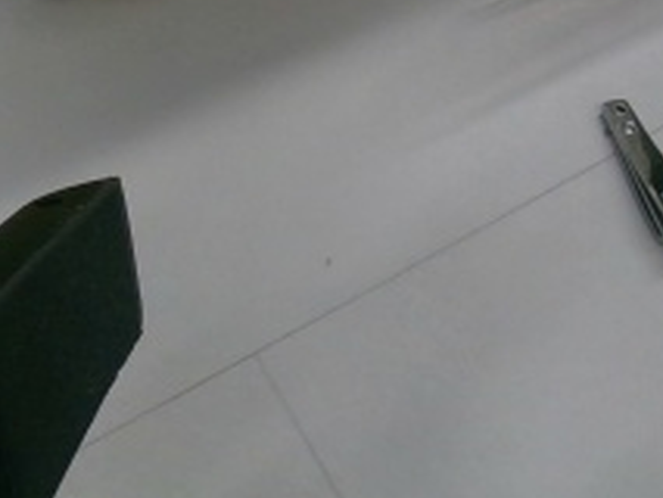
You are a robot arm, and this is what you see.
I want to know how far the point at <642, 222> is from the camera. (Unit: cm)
20.2
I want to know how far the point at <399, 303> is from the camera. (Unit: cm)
18.8
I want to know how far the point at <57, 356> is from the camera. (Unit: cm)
8.1
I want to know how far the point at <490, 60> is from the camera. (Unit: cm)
23.1
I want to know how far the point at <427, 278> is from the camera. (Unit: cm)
19.1
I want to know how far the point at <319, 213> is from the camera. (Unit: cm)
20.1
